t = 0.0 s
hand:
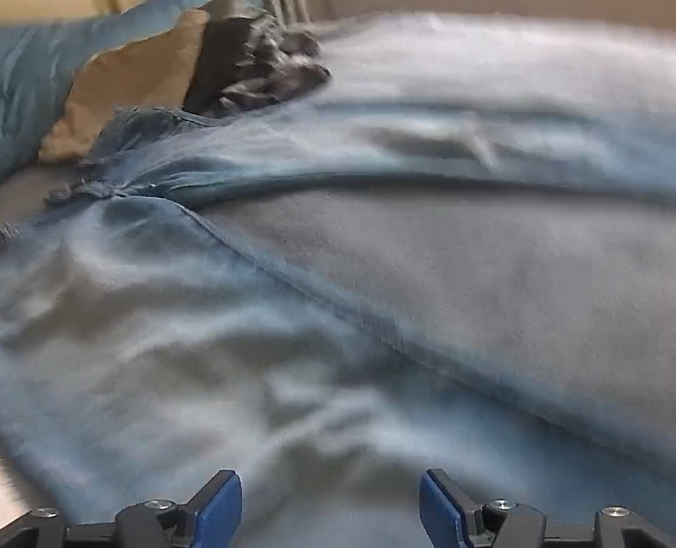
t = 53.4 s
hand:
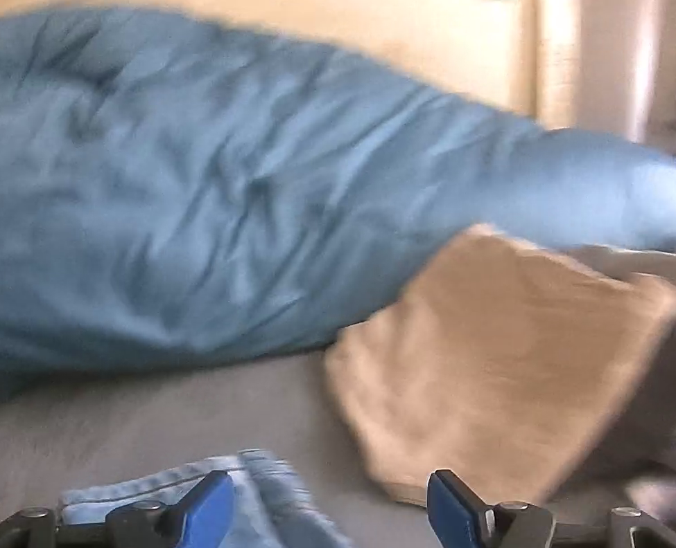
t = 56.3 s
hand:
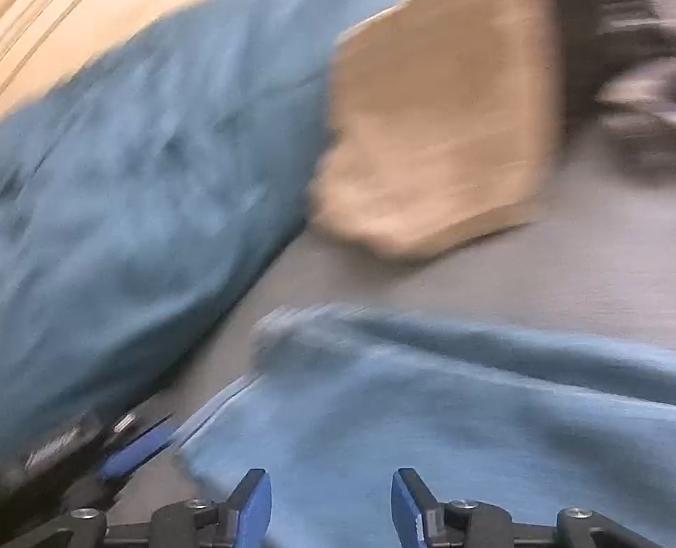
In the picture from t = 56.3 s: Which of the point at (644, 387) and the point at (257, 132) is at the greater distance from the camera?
The point at (257, 132).

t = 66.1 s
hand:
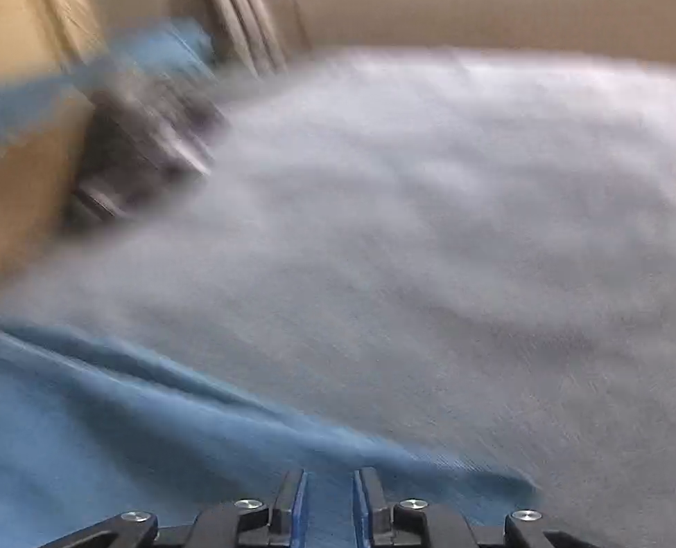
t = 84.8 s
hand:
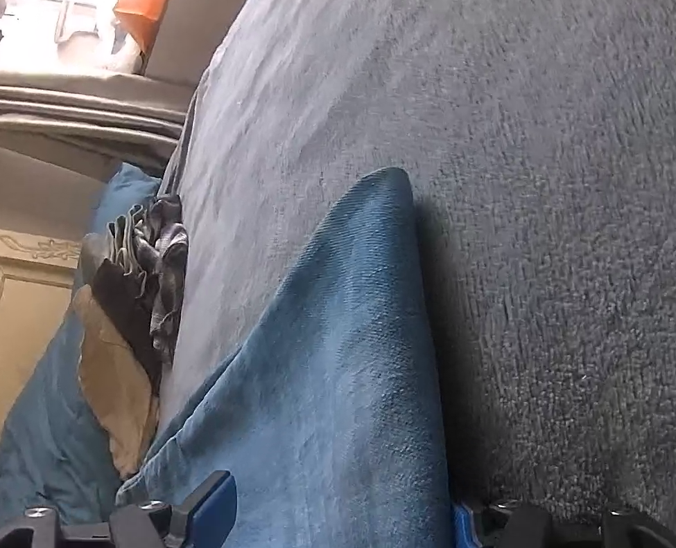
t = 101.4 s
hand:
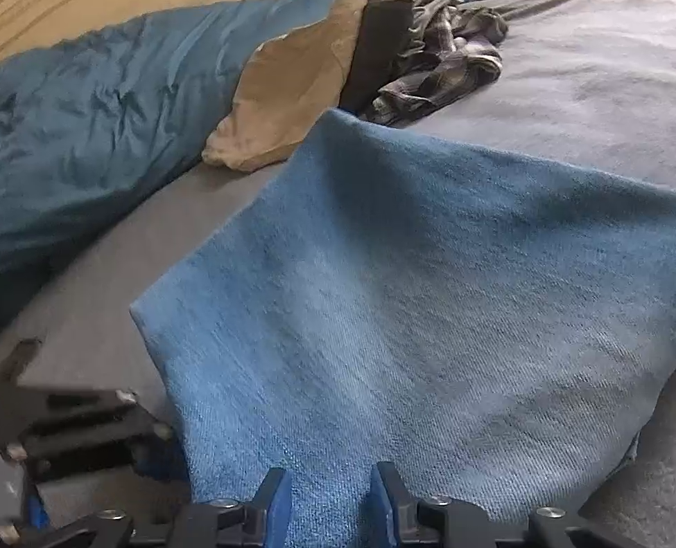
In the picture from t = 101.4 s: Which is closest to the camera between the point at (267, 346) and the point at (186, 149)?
The point at (267, 346).

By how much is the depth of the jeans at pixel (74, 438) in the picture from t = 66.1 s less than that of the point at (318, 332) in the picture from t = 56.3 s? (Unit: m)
0.102 metres.

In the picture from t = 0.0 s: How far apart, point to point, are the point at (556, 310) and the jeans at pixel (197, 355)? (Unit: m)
About 0.183 metres.

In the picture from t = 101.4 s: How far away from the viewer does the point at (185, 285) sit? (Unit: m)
About 0.229 metres.

